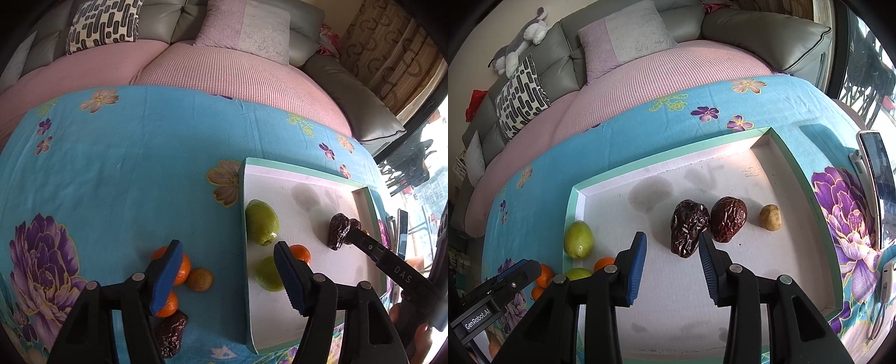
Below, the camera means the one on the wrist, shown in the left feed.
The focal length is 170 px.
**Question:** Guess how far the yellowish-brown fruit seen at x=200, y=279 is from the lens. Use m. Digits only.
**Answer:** 0.146

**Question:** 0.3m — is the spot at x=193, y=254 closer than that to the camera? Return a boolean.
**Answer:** true

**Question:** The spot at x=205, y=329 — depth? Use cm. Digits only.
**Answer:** 13.9

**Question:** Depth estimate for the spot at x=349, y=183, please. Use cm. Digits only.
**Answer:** 26.7

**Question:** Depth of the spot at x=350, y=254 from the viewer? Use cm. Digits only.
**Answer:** 22.5

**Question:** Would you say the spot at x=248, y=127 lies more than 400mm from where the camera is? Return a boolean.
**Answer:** false

